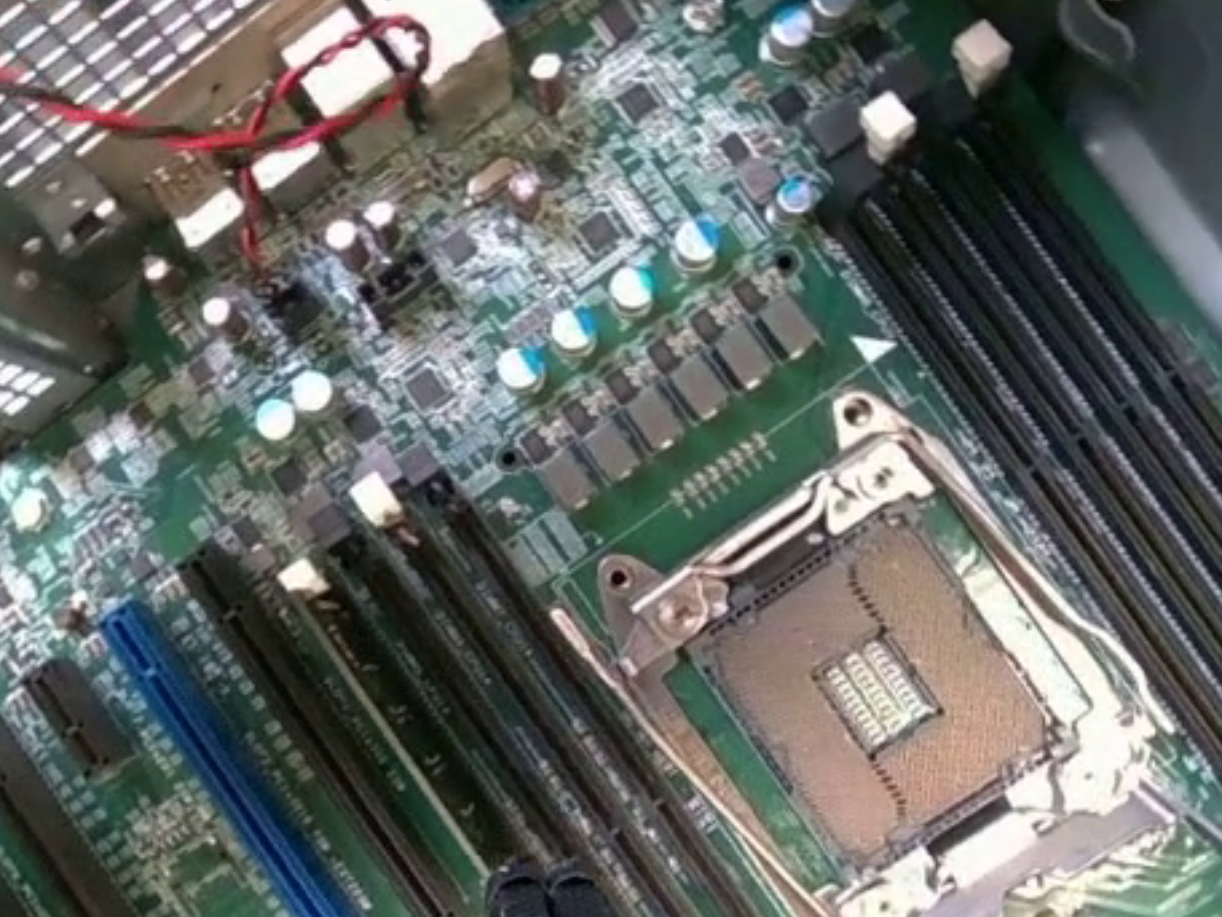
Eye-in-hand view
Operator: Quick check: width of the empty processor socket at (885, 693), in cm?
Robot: ~4.9 centimetres
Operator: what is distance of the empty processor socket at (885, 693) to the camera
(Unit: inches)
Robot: ~8.1 inches
